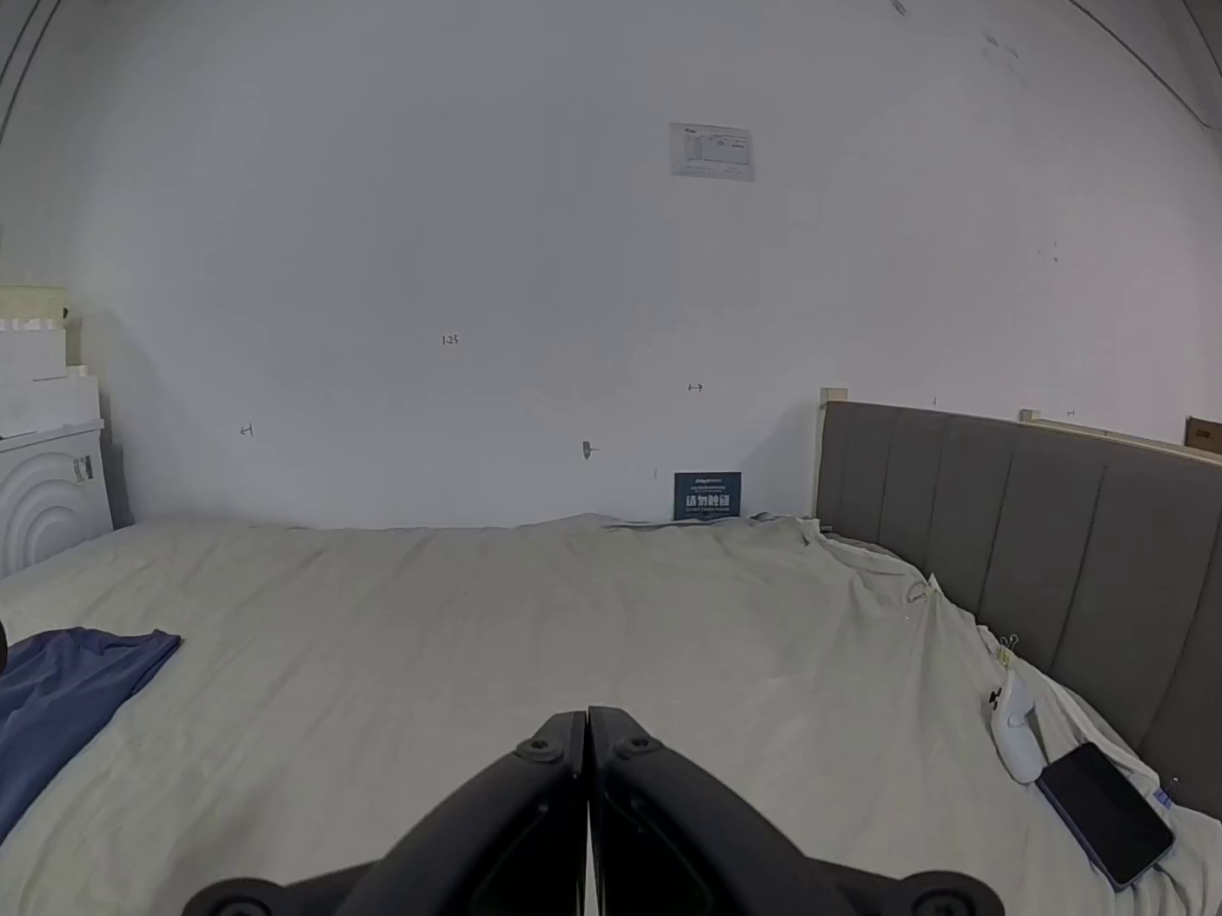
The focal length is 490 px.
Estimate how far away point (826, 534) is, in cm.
96.7
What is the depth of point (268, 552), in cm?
93.7
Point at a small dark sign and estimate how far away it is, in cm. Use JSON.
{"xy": [703, 496], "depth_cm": 125.3}
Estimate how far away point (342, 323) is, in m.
1.13
